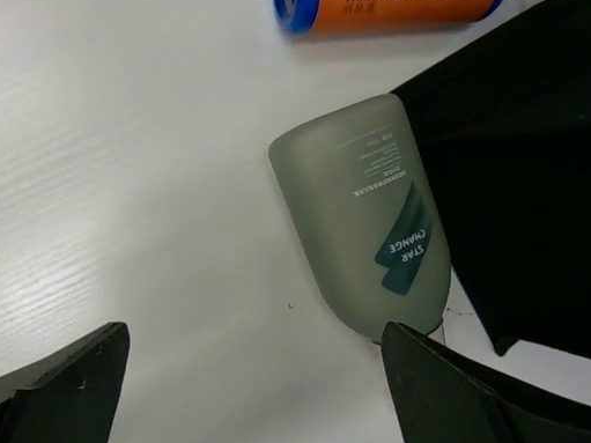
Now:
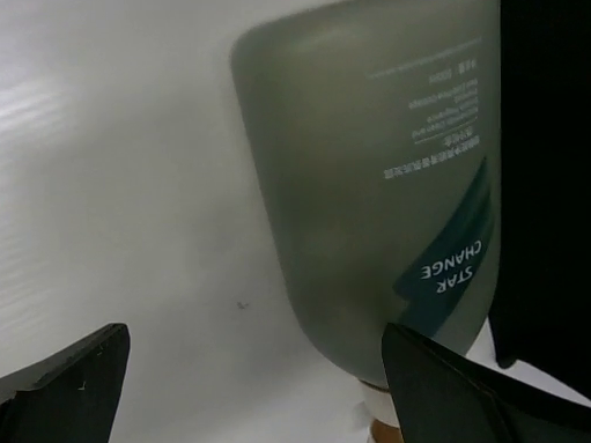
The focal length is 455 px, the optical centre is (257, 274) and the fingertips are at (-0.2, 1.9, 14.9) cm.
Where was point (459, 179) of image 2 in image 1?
[399, 193]
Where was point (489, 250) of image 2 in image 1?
[433, 236]
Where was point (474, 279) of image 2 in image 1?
[426, 253]
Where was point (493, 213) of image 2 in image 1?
[429, 214]
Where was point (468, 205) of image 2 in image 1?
[409, 207]
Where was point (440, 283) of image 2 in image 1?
[403, 255]
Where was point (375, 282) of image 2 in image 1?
[362, 259]
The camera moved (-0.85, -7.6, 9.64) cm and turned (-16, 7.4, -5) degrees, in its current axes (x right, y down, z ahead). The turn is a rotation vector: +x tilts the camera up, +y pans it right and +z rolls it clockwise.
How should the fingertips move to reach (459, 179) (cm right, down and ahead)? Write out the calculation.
Same point in image 1: (399, 193)
Lens distortion: small
With the camera's turn undone = (399, 193) rotated by (16, -7.4, 5) degrees = (359, 68)
Shift in y = 68 - 179 = -111 px
Pixels from centre = 68 - 274 = -206 px
Depth = (focal length * move down - pixels from centre * move ahead) / shift = (455 * (-7.6) - (-206) * 9.64) / (-111) = (-3458 - (-1985.84)) / (-111) = -1472.16 / (-111) = 13.3 cm
Right of the camera = (x - centre x) * depth / focal length = (459 - 257) * 13.3 / 455 = 5.9 cm
Down from the camera = (y - centre y) * depth / focal length = (179 - 274) * 13.3 / 455 = -2.8 cm
From the fingertips = (right, down, depth) - fingertips = (5.9, -2.8, 13.3) - (-0.2, 1.9, 14.9) = (6.1, -4.7, -1.6) cm
Between the fingers? no
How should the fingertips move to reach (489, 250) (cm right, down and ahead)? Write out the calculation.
Same point in image 1: (433, 236)
Lens distortion: small
With the camera's turn undone = (433, 236) rotated by (16, -7.4, 5) degrees = (385, 120)
Shift in y = 120 - 250 = -130 px
Pixels from centre = 120 - 274 = -154 px
Depth = (focal length * move down - pixels from centre * move ahead) / shift = (455 * (-7.6) - (-154) * 9.64) / (-130) = (-3458 - (-1484.56)) / (-130) = -1973.44 / (-130) = 15.2 cm
Right of the camera = (x - centre x) * depth / focal length = (489 - 257) * 15.2 / 455 = 7.8 cm
Down from the camera = (y - centre y) * depth / focal length = (250 - 274) * 15.2 / 455 = -0.8 cm
From the fingertips = (right, down, depth) - fingertips = (7.8, -0.8, 15.2) - (-0.2, 1.9, 14.9) = (8.0, -2.7, 0.3) cm
Between the fingers? no
